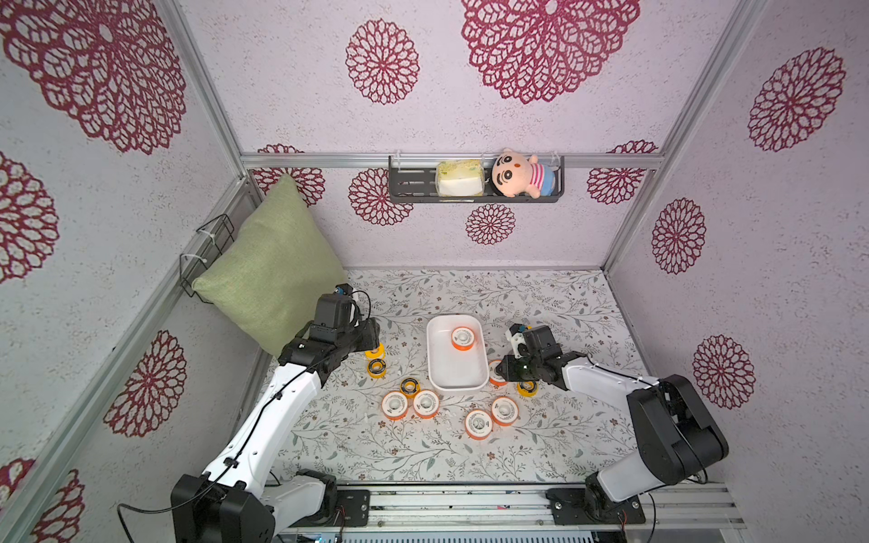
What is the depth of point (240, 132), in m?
0.90
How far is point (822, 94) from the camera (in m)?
0.59
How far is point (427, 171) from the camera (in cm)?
95.1
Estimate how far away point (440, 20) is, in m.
0.73
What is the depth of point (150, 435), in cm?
67.6
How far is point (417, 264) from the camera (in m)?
1.28
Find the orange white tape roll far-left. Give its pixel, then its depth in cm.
(462, 338), 103.3 cm
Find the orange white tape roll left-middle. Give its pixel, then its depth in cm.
(393, 405), 90.4 cm
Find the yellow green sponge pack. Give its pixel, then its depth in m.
(453, 178), 0.916 m
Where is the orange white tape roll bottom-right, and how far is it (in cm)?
(505, 410), 89.8 cm
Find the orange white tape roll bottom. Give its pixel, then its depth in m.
(479, 423), 0.878 m
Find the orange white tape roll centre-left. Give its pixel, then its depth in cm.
(426, 403), 90.5 cm
